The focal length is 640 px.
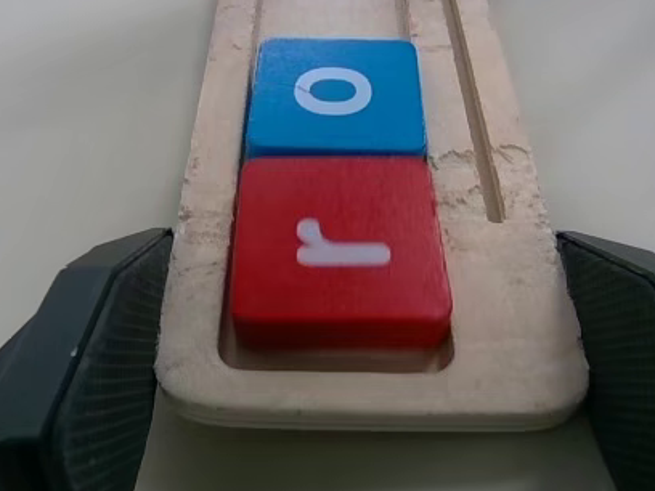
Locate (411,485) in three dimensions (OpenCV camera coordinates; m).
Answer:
(0.012, 0.033, 0.090)

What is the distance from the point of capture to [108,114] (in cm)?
13.5

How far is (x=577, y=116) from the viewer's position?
13.1 cm

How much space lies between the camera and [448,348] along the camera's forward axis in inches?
3.56

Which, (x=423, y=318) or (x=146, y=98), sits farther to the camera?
(x=146, y=98)

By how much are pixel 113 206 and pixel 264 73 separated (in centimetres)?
3.9

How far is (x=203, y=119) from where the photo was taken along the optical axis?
4.59 inches

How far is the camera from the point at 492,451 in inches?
3.60

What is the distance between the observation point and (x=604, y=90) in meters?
0.135

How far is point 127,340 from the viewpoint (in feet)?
0.250

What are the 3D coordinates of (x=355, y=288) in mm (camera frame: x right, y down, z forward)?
(4, 6, 88)

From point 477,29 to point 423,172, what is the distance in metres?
0.051

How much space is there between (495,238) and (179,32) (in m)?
0.096

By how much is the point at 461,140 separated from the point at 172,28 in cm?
8.2

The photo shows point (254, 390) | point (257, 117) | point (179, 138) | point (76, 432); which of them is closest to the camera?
point (76, 432)

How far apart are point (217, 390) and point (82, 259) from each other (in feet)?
0.080

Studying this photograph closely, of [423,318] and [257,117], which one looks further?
[257,117]

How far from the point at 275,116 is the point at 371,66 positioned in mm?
22

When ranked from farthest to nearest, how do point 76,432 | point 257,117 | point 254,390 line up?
point 257,117 → point 254,390 → point 76,432

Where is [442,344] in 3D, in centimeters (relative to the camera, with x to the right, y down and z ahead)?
(1.6, 1.4, 9.0)

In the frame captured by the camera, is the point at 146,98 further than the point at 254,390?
Yes

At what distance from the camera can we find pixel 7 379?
61 mm

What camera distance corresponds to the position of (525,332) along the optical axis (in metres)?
0.090
